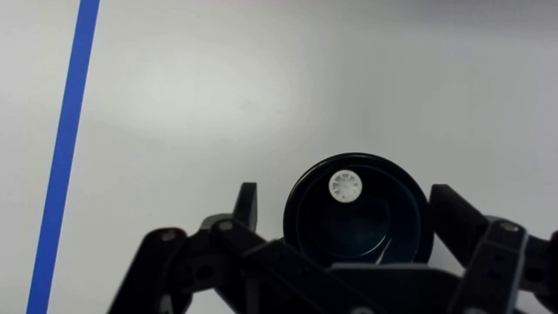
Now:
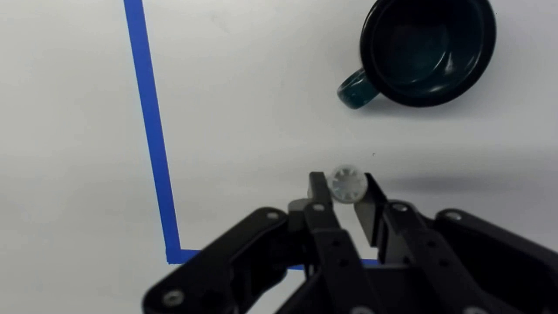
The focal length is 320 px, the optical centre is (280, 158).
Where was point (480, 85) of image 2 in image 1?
hidden
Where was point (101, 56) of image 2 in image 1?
[18, 164]
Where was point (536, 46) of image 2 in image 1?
hidden
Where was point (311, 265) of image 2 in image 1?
on the gripper
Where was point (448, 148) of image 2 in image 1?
out of view
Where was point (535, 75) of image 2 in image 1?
hidden
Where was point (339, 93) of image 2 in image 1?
hidden
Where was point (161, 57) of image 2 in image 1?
[83, 176]
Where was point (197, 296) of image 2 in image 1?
on the gripper
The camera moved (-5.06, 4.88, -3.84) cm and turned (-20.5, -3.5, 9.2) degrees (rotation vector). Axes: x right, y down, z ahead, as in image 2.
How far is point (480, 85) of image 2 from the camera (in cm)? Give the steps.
Same point in image 1: hidden, so can't triangulate
Depth: about 33.7 cm
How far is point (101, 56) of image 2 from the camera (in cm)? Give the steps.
Same point in image 1: (18, 164)
Lens distortion: small
Corrected for the turn = (18, 164) rotated by (20.5, 3.5, -9.2) degrees = (36, 90)
Parallax in x = 36 - 101 = -65 px
Pixels from centre = 36 - 280 = -244 px
Depth = (focal length * move right - pixels from centre * move ahead) / parallax = (320 * (-5.06) - (-244) * (-3.84)) / (-65) = (-1619.2 - 936.96) / (-65) = -2556.16 / (-65) = 39.3 cm
